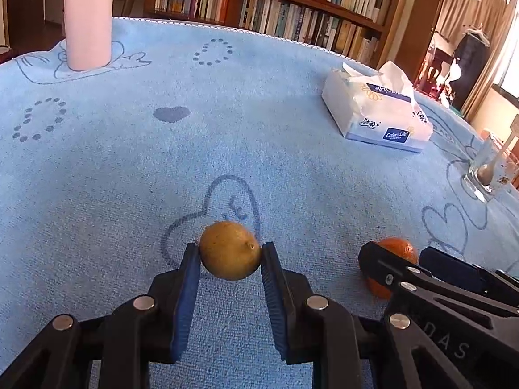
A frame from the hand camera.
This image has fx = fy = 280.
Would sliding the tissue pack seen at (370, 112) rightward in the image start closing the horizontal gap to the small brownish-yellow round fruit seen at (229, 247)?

No.

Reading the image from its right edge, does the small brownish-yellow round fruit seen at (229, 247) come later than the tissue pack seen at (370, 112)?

Yes.

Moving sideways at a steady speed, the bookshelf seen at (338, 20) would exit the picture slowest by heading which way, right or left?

Left.

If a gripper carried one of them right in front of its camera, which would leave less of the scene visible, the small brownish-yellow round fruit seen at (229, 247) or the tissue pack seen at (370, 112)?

The tissue pack.

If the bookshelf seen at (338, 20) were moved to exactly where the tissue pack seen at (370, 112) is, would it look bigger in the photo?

Yes.

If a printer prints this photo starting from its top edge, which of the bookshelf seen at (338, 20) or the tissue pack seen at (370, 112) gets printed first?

The bookshelf.

